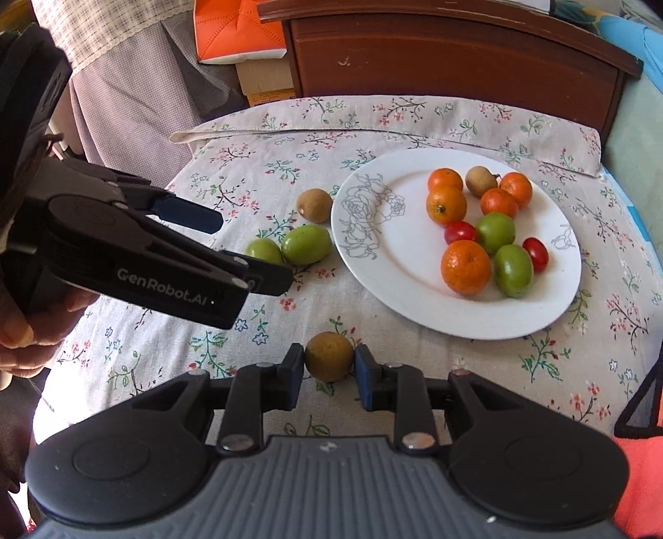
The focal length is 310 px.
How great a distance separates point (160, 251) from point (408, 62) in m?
0.35

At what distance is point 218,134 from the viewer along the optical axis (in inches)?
14.80

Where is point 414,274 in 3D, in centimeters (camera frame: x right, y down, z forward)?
(5.9, -0.3, 20.2)

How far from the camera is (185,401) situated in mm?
69

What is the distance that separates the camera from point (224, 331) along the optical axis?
201 mm

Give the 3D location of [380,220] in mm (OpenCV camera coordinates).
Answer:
(42, -46, 236)

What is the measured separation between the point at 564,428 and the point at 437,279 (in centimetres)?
15.4

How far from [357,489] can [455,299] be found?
16.0cm

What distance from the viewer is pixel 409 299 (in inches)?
7.19

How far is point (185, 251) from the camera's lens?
11.0 centimetres

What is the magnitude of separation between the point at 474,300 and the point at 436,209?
0.07 m

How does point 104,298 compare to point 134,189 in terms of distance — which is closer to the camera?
point 134,189

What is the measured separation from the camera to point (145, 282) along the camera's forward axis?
3.70 inches

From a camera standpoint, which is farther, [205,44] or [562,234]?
[205,44]

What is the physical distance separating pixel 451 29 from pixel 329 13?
13.9 centimetres

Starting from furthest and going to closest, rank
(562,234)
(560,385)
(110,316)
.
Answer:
(110,316) → (562,234) → (560,385)

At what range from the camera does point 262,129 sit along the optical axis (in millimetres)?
363

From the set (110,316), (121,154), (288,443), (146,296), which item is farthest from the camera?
(121,154)

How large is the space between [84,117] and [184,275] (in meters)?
0.62

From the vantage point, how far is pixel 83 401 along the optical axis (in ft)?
0.57

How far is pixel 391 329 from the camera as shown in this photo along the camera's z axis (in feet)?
0.61

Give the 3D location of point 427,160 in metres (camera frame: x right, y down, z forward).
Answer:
(0.097, -0.115, 0.272)

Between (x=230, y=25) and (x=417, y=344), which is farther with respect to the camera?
(x=230, y=25)
